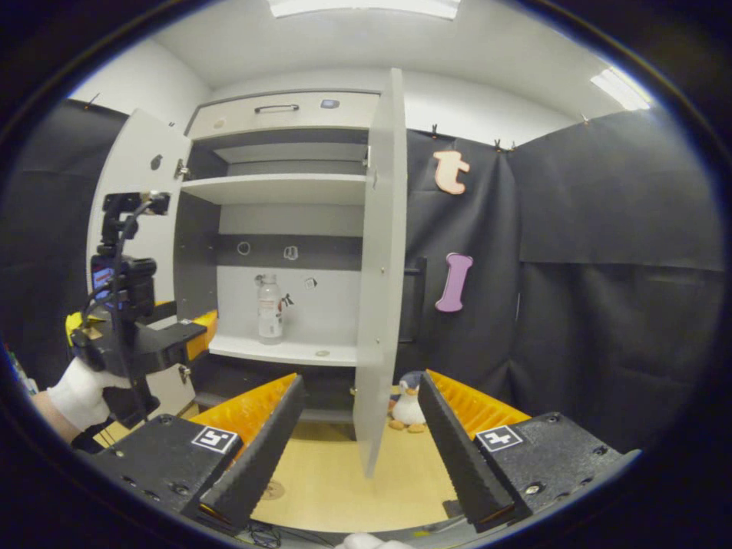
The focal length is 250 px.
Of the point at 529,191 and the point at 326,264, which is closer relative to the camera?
the point at 326,264

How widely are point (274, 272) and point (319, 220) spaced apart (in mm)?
234

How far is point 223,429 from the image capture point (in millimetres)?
70

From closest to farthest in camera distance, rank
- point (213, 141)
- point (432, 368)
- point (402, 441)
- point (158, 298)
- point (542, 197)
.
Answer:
point (158, 298), point (213, 141), point (402, 441), point (542, 197), point (432, 368)

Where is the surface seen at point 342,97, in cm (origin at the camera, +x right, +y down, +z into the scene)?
(-5.6, -53.6, 48.6)

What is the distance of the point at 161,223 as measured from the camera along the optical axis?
39.6 centimetres

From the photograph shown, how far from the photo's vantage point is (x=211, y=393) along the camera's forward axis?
0.564 m

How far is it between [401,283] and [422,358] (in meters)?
0.916

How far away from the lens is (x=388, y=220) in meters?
0.289

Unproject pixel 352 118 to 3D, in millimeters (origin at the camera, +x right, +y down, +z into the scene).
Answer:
(-27, -448, 499)

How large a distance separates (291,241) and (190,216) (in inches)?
12.99

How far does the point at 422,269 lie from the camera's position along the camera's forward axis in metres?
0.297

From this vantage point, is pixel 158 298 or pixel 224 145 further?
pixel 224 145

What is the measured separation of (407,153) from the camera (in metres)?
1.045

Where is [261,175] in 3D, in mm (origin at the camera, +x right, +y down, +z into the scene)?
(-240, -265, 491)

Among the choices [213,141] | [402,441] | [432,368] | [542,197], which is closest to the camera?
[213,141]

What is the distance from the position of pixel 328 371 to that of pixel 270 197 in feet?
2.236

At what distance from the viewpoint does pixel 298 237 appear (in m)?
0.737

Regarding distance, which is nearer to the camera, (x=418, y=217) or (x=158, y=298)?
(x=158, y=298)

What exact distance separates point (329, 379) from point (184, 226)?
2.353 feet

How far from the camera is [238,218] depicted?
71.4 cm

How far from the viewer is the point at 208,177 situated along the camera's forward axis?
1.863 ft

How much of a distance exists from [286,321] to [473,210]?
3.099 ft
